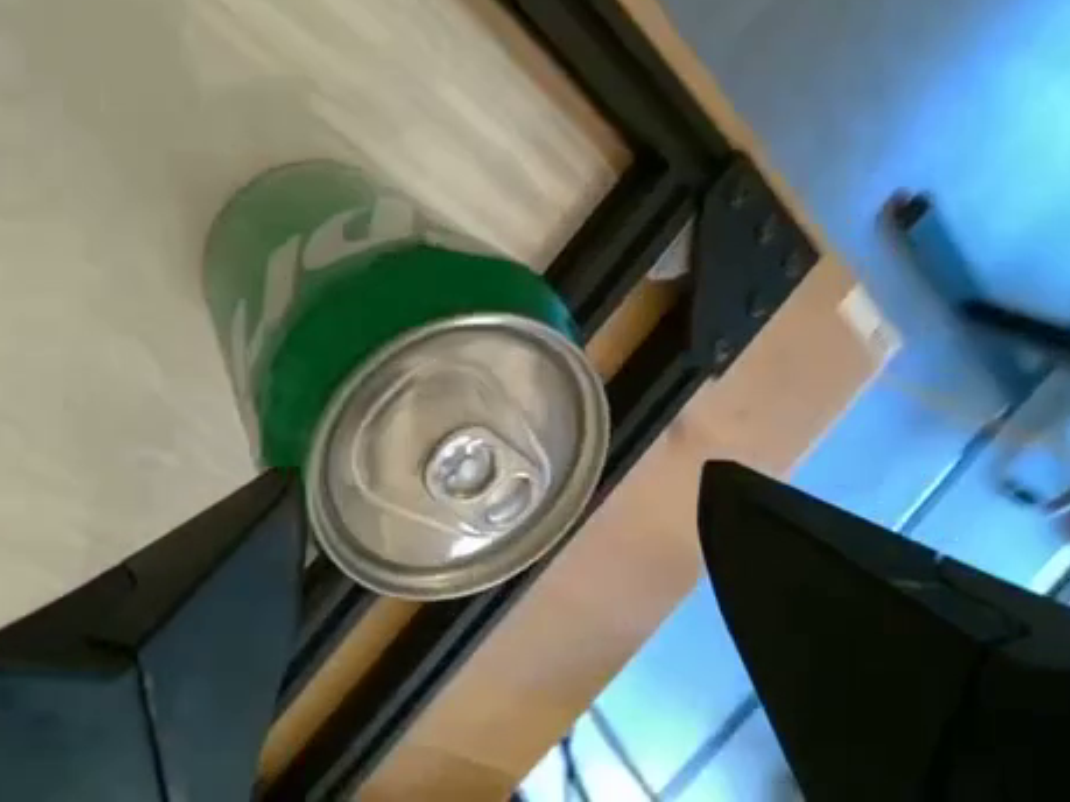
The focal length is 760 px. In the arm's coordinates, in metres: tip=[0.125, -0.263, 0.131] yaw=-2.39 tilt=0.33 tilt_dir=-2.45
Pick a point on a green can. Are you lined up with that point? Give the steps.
Green can: at (388, 406)
Spot straight below the gripper: (451, 439)
Gap right in the image ~ -0.011 m
Gap up in the image ~ 0.007 m
Image right, in the arm's axes = (cos(yaw), sin(yaw)) = (cos(-2.39), sin(-2.39)) = (-0.731, -0.683)
Image up, in the arm's axes = (-sin(yaw), cos(yaw)) = (0.683, -0.731)
Move = gap right * image right + gap up * image up = -0.011 * (-0.731, -0.683) + 0.007 * (0.683, -0.731) = (0.013, 0.002) m
Target = tip + move = (0.125, -0.263) + (0.013, 0.002) = (0.138, -0.261) m
Length of the move = sqrt(0.013**2 + 0.002**2) = 0.013 m
Lined up (within 0.02 m)? 0.013 < 0.02, so yes
